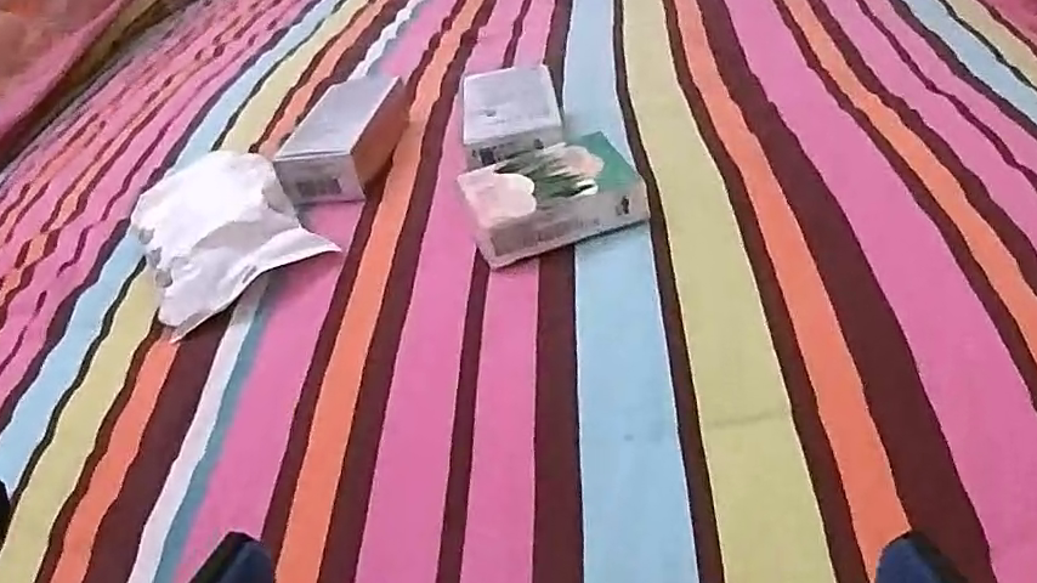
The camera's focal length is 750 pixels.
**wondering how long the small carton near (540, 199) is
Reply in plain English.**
Physically, the small carton near (540, 199) is about 6.9 cm in length.

